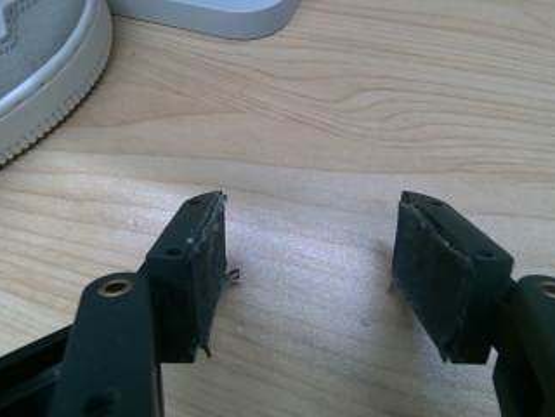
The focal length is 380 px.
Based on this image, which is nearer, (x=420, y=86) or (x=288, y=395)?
(x=288, y=395)

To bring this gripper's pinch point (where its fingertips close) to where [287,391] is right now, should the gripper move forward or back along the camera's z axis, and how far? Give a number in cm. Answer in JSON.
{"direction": "back", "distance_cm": 1.9}

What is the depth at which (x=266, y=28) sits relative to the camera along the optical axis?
15.7 centimetres

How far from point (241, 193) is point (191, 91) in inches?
2.02

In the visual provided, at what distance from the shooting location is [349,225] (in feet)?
0.378

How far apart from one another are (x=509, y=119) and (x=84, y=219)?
14.9 centimetres

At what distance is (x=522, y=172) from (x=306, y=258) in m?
0.078

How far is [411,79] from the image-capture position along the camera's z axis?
5.73 inches

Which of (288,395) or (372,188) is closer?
(288,395)

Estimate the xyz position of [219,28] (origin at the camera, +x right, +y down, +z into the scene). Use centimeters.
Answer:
(-2.4, -7.5, 15.7)

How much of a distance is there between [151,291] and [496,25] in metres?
0.177

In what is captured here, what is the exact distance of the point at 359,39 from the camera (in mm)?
158

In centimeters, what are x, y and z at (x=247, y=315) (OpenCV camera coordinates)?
(-0.8, 2.9, 10.2)

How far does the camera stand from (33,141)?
0.132 metres

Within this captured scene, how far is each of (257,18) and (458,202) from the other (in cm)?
10.5

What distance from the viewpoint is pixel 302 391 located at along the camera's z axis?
0.093m

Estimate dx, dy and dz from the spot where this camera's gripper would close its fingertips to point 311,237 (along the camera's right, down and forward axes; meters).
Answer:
(0.000, 0.002, 0.001)

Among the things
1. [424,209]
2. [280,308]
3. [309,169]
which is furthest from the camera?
[309,169]

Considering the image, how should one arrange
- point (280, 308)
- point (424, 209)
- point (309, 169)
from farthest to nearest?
point (309, 169), point (280, 308), point (424, 209)

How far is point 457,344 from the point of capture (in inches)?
2.63

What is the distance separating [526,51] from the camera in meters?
0.152

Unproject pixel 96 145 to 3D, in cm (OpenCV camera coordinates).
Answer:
(-6.4, -2.2, 13.2)

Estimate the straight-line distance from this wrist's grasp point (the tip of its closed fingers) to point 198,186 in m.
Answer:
0.039

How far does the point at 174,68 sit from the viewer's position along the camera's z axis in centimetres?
15.1

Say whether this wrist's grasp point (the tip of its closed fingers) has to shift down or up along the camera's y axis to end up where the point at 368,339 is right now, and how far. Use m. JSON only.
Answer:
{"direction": "down", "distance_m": 0.028}

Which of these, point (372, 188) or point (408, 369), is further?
point (372, 188)

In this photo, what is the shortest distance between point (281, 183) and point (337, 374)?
2.32 inches
